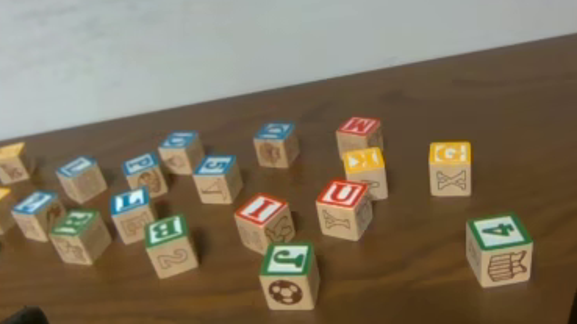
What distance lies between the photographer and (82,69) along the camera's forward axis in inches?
23.94

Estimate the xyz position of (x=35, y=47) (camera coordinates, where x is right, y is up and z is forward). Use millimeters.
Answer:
(-296, 133, 594)

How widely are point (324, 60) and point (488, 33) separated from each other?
19.7cm

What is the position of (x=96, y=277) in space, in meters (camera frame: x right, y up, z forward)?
(-0.145, -0.088, 0.386)

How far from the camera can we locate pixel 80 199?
476 millimetres

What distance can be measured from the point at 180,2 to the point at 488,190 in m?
0.39

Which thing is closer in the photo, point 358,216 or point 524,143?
point 358,216

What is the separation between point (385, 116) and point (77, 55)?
0.37 m

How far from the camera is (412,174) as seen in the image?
0.42 meters

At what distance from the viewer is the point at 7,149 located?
1.795 feet

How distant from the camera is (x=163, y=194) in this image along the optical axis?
1.532ft

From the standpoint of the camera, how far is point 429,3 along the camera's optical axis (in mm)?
576

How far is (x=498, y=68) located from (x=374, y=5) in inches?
6.07

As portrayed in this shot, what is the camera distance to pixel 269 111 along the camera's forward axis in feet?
1.87

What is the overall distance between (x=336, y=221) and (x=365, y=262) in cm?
3.5

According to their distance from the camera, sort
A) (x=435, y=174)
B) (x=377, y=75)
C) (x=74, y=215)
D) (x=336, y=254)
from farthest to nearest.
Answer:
(x=377, y=75)
(x=74, y=215)
(x=435, y=174)
(x=336, y=254)

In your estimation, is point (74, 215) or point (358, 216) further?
point (74, 215)

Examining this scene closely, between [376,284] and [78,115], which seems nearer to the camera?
[376,284]

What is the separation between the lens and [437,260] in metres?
0.33

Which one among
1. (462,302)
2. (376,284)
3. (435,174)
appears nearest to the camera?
(462,302)

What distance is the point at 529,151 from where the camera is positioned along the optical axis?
41.5 centimetres

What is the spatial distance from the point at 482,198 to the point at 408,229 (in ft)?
0.21

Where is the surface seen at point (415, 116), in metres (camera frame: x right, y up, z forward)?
(0.125, 0.045, 0.501)
